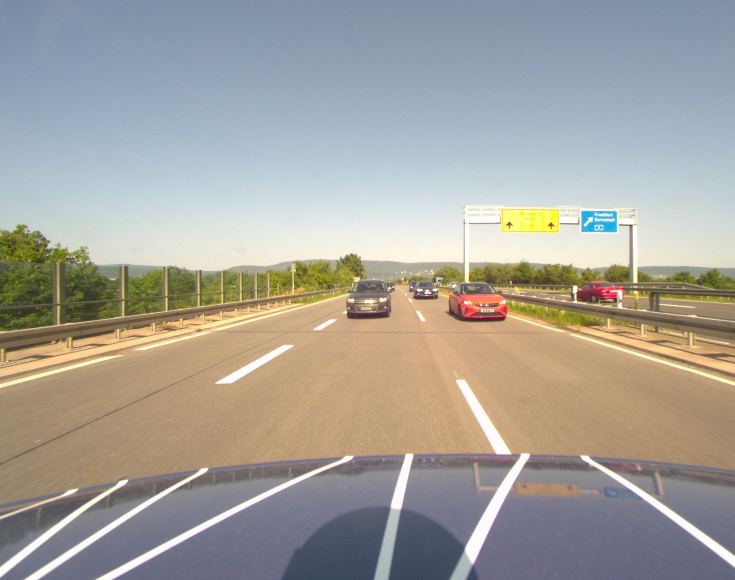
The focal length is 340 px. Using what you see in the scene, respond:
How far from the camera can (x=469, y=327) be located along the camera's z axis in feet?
36.9

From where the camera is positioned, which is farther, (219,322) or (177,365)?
(219,322)

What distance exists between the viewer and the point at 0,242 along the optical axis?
28484mm

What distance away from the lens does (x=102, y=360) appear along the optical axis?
28.5 feet

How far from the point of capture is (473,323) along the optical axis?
12.1m

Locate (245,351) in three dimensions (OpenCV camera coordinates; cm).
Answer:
(-291, 151, 893)

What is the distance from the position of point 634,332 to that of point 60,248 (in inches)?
1494

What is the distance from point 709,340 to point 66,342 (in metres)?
12.7

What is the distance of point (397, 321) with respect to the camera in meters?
14.2

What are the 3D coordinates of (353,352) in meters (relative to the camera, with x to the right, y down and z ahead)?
(-0.27, 1.47, 8.27)

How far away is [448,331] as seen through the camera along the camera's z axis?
1056cm

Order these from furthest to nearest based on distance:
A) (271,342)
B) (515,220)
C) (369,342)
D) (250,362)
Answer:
(515,220)
(271,342)
(369,342)
(250,362)

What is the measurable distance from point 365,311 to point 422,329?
328 cm

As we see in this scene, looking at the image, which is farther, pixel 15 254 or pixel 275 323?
pixel 15 254

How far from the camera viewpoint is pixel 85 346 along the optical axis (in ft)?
33.0

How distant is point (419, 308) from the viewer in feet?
63.2

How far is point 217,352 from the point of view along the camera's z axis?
9.07 meters

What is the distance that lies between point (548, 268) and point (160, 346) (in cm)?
5352

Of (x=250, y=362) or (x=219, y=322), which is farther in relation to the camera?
(x=219, y=322)

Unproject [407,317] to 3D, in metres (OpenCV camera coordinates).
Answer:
(1.90, 1.23, 15.18)

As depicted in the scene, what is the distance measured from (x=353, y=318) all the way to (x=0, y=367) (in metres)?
9.73

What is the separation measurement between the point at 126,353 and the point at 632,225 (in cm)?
3603

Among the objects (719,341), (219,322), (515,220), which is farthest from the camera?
(515,220)
